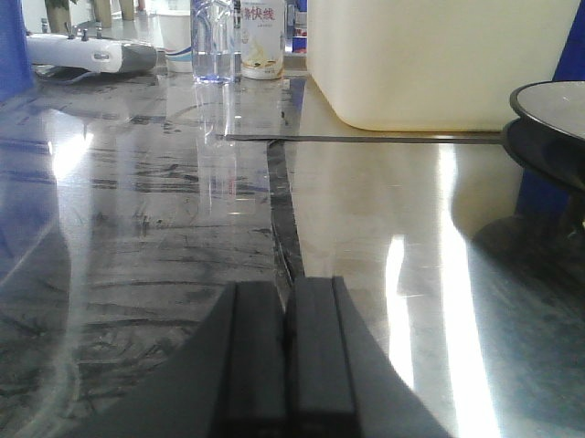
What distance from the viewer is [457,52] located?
0.427m

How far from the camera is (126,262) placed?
9.77 inches

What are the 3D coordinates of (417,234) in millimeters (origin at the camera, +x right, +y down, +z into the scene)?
(86, 22, 289)

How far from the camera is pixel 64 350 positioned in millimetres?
190

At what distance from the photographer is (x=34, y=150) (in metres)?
0.388

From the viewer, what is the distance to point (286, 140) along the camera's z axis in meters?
0.441

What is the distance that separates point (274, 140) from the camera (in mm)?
439

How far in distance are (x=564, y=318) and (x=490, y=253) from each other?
5.7 cm

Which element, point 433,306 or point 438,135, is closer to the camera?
point 433,306

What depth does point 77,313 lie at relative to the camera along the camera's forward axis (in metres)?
0.210

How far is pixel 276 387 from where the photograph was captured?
75 mm

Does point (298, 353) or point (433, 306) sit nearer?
point (298, 353)

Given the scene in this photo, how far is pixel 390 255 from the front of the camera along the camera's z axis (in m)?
0.264

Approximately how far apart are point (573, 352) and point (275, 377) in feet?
0.605

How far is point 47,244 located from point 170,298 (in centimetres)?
9.1

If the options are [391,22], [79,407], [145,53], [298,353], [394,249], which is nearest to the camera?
[298,353]

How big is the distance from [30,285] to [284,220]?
148 millimetres

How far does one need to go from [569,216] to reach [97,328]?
0.309 m

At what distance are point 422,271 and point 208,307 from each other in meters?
0.119

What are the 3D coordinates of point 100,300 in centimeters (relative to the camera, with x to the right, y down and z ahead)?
(-8.7, 4.9, 21.9)

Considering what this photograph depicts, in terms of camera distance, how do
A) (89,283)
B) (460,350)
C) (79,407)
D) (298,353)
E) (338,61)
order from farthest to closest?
(338,61)
(89,283)
(460,350)
(79,407)
(298,353)

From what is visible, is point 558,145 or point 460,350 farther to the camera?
point 558,145

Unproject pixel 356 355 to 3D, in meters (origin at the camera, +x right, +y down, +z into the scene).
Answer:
(0.013, 0.027, 0.079)
